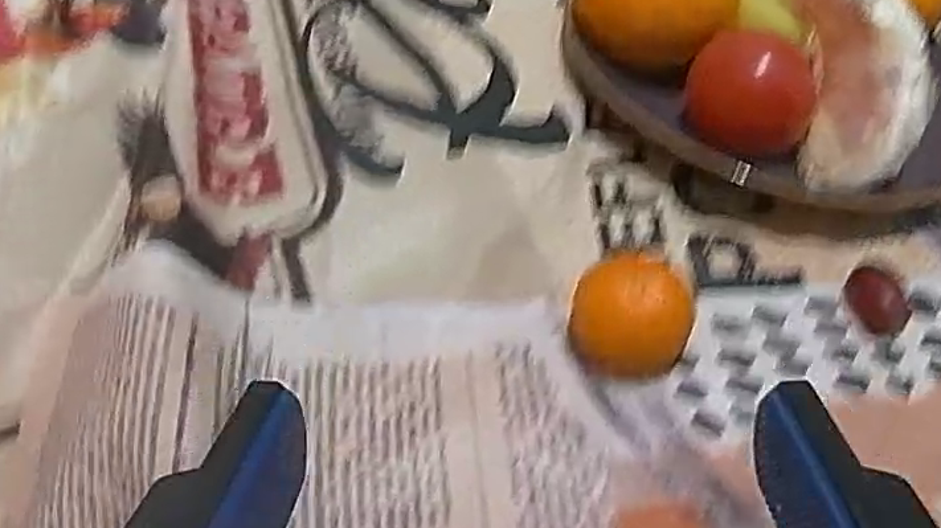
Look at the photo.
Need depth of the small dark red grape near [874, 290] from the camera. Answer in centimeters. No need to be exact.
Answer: Close to 26 cm.
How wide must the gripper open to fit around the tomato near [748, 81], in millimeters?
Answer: Best guess: 47 mm.
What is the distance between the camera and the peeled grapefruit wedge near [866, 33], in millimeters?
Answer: It's 290 mm away.
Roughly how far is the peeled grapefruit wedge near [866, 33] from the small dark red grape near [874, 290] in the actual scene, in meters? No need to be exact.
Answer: Close to 0.10 m.
